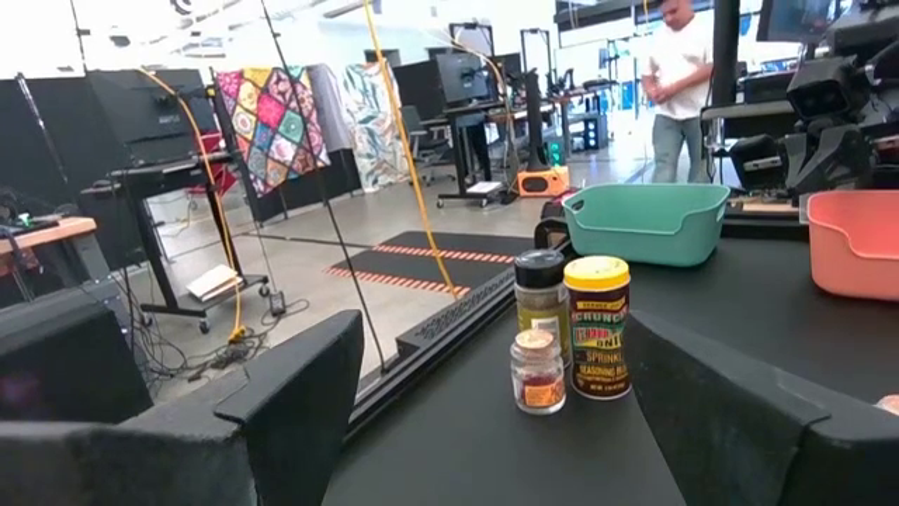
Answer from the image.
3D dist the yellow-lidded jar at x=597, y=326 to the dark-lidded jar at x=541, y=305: 5.6 cm
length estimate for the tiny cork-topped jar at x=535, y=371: 7.0 cm
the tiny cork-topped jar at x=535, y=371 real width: 4.1 cm
